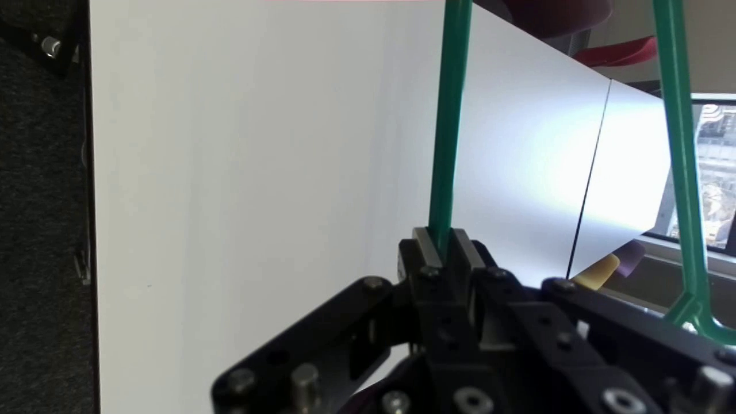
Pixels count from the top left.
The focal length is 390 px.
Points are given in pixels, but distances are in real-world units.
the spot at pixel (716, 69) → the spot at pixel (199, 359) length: 343.1 centimetres
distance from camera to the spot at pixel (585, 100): 121.6 centimetres
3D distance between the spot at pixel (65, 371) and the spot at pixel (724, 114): 377.9 centimetres
